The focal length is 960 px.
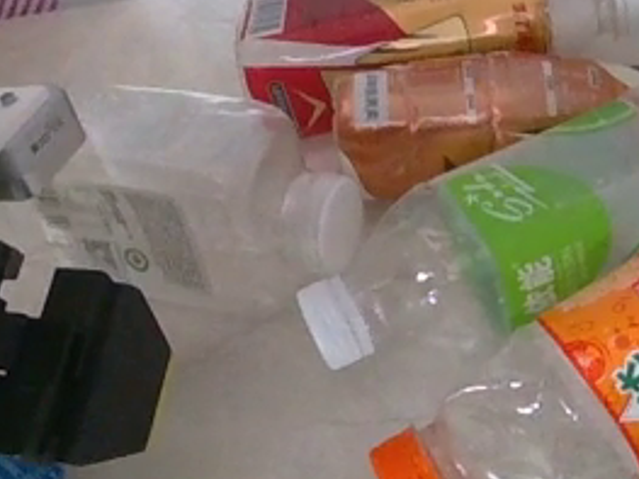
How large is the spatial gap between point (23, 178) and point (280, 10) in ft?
0.607

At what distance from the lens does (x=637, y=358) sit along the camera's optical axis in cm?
29.2

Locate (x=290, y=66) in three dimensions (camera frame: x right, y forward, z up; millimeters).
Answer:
(-14, 437, 79)

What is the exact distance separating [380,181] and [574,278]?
0.310 feet

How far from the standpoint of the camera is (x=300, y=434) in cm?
36.9

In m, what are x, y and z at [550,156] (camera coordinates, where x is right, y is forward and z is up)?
(0.080, 0.347, 0.029)

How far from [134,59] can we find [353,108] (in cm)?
23.5

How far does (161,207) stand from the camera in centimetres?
37.9

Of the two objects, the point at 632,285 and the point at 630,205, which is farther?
the point at 630,205

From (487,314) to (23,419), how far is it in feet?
0.554

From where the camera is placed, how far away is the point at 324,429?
1.205ft

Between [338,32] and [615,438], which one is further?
[338,32]

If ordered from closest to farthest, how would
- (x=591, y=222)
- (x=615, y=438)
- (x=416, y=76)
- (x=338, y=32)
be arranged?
(x=615, y=438), (x=591, y=222), (x=416, y=76), (x=338, y=32)

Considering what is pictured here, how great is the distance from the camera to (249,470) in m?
0.363

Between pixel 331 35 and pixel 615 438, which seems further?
pixel 331 35

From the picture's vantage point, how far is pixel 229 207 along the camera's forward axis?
365mm

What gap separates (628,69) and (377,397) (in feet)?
0.536

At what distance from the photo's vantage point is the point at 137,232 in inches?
15.67

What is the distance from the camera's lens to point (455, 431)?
1.015 ft

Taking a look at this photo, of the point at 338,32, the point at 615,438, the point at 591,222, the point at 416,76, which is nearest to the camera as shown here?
the point at 615,438

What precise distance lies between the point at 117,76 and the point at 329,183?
252 mm

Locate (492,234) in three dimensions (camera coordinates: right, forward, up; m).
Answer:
(0.057, 0.334, 0.002)

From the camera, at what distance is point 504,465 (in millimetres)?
304
